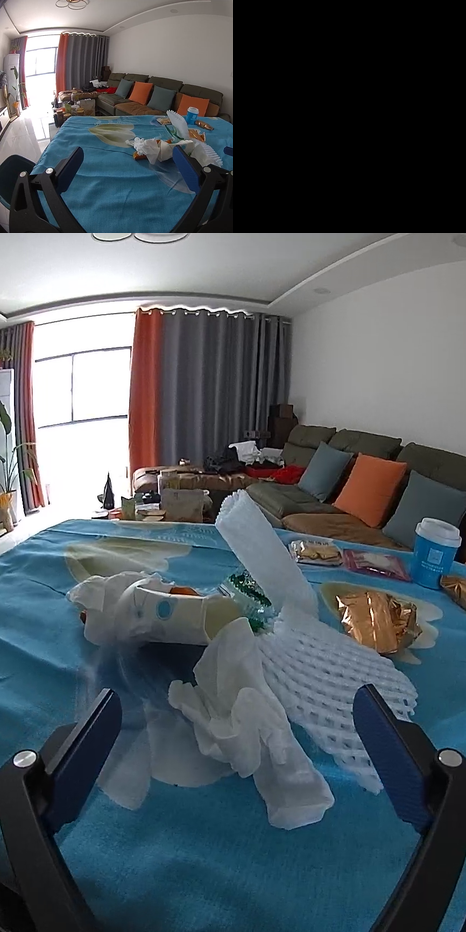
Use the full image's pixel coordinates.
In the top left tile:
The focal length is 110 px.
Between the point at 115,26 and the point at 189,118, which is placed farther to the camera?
the point at 115,26

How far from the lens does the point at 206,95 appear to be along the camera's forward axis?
46.35 inches

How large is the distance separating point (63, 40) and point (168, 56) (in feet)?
10.448

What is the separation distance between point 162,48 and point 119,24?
5.132ft

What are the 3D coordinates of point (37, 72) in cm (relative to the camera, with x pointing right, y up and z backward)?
(-269.9, 145.8, -279.0)

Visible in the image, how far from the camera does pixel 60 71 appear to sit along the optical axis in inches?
119.89

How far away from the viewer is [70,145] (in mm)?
288

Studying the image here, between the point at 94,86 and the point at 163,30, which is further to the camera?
the point at 94,86

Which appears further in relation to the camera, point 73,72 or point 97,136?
point 73,72

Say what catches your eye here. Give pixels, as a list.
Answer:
- teal bin (6, 177)

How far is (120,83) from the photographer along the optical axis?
2.472 metres

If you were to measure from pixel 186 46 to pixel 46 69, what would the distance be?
156.41 inches

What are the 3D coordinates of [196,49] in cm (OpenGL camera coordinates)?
(133.6, 117.1, -124.8)

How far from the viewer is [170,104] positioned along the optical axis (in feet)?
4.935

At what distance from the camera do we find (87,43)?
3127 mm

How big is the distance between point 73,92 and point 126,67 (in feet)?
5.959

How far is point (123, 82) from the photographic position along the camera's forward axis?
241.9cm

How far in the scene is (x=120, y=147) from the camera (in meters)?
0.296
